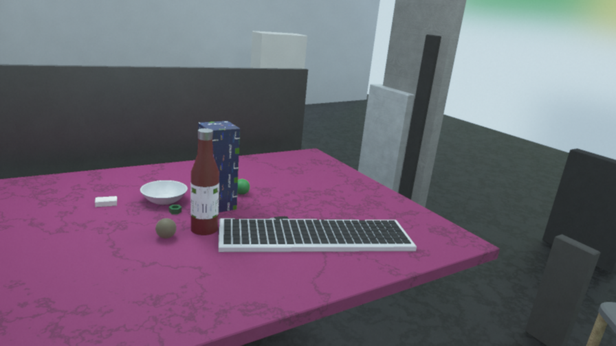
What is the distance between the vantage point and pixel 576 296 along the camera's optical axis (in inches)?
65.39

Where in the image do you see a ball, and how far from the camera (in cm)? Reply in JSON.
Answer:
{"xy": [166, 228], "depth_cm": 93.2}

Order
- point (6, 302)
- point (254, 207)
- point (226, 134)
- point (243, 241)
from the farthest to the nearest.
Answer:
point (254, 207) → point (226, 134) → point (243, 241) → point (6, 302)

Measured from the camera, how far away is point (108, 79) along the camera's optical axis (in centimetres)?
132.8

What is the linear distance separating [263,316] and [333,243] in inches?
10.72

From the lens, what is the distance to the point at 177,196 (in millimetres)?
1090

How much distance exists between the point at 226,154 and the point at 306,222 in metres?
0.248

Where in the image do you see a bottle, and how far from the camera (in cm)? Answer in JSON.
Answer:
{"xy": [204, 187], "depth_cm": 94.2}

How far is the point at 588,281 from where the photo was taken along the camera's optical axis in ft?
5.416

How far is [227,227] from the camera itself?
3.248 feet

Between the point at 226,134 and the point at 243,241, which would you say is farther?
the point at 226,134

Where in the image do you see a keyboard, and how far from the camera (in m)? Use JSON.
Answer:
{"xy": [312, 235], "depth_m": 0.990}

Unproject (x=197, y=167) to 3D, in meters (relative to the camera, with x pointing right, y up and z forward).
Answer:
(-0.232, 0.012, 0.936)

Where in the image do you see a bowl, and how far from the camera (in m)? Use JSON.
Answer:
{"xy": [163, 191], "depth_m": 1.159}

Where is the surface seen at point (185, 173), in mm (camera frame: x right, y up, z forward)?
(-361, -1, 1318)

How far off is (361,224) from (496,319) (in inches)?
47.34

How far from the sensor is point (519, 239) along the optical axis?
2672 millimetres

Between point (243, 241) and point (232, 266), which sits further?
point (243, 241)

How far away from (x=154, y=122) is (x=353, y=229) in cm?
78.5

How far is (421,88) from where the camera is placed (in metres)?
2.406

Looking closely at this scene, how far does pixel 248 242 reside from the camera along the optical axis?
0.936m
